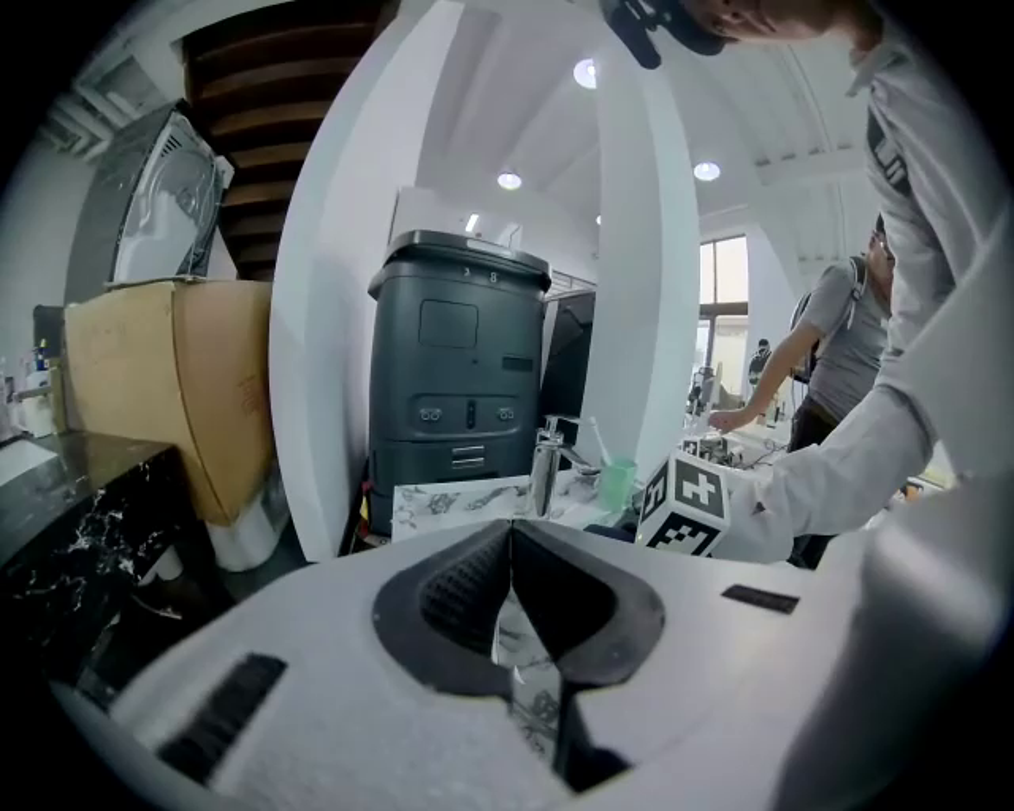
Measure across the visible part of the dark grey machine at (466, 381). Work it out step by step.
True span ~ 50.5 cm
Opposite edges: (372, 381), (540, 382)
Span in pixels = sqrt((540 - 372)**2 + (382 - 381)**2) = 168 px
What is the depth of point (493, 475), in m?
0.748
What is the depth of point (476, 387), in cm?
67.0
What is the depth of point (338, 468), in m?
0.656
